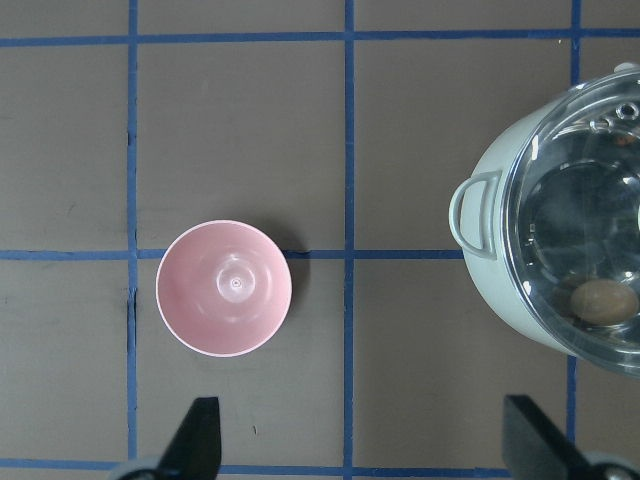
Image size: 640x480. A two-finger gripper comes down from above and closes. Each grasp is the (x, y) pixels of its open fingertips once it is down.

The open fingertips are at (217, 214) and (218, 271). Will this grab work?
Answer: Yes

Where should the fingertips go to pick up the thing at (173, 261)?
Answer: [[233, 273], [238, 213]]

